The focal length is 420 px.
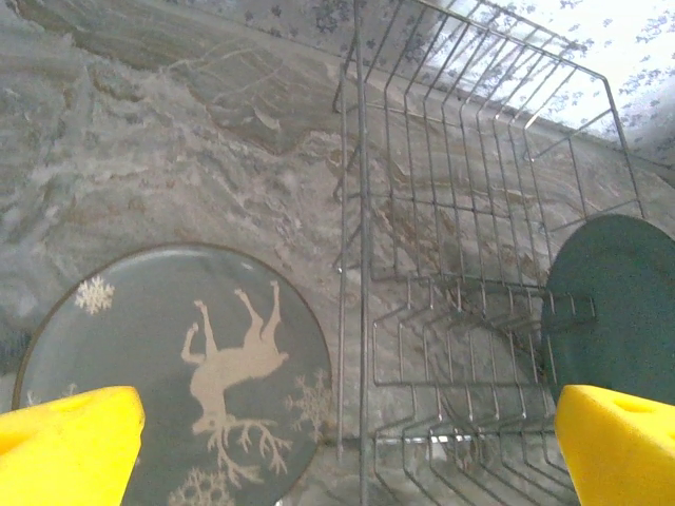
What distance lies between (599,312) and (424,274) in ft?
0.539

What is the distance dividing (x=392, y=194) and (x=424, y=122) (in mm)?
123

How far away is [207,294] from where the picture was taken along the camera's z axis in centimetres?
33.6

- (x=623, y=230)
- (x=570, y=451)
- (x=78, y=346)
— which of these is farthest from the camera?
(x=623, y=230)

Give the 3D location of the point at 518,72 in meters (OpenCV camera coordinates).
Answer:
(0.227, -0.234, 0.529)

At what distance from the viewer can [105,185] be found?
1.135 ft

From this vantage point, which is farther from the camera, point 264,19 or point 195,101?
point 264,19

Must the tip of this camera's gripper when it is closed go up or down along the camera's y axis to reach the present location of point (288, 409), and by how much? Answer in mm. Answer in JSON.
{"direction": "down", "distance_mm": 89}

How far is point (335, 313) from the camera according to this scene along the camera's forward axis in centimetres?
38.4

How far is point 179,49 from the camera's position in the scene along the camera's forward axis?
41.6 centimetres

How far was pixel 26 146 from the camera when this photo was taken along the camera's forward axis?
1.094 feet

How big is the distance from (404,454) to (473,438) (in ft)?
0.249

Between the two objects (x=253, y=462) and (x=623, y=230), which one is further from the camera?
(x=623, y=230)

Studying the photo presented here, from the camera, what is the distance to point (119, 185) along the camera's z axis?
350 millimetres

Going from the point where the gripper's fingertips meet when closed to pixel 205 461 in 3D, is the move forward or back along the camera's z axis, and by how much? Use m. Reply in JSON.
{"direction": "forward", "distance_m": 0.205}

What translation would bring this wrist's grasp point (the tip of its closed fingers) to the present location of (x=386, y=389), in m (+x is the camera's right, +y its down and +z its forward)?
(0.039, 0.089, 0.285)

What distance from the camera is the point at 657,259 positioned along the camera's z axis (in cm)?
30.8

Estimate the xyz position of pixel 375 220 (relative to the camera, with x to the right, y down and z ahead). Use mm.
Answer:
(35, -34, 433)

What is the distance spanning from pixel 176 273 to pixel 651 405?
1.037 feet

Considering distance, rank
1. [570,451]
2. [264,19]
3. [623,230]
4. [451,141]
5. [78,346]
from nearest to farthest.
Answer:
[570,451], [78,346], [623,230], [264,19], [451,141]

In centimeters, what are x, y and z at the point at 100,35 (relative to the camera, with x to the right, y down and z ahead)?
(-23.0, -20.8, 38.9)

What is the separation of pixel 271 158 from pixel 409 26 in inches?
9.09

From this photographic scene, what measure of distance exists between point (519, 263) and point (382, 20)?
0.321m

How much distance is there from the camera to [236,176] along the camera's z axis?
39.3 cm

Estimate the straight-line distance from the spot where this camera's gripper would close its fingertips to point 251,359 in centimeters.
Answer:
25.6

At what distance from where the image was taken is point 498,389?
1.380ft

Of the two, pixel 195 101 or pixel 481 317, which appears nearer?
pixel 195 101
